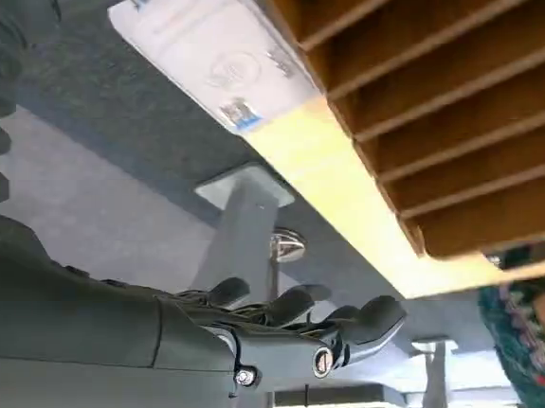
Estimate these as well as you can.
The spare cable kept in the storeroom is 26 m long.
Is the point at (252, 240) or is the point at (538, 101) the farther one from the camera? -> My answer is the point at (252, 240).
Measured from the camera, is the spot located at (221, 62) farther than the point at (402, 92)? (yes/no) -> Yes
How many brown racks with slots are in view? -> There is one brown rack with slots.
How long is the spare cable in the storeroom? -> 26 m
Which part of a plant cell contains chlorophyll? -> The chloroplast
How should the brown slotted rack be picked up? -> Grip its outer sides and keep it level.
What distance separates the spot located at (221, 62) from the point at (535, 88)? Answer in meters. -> Approximately 0.171 meters.
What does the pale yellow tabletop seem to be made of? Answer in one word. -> Wood
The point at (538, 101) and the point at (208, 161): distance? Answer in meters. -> I get 1.448 meters.
